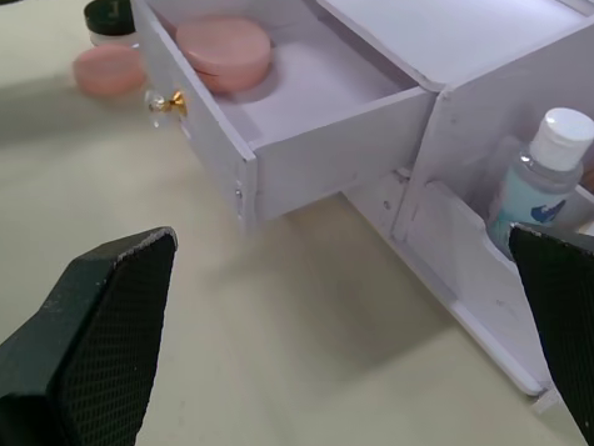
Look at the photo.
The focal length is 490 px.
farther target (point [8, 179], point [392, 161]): point [8, 179]
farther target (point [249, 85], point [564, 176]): point [249, 85]
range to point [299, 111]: 10 in
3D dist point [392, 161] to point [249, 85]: 4 in
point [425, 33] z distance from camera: 9 in
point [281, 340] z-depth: 10 in
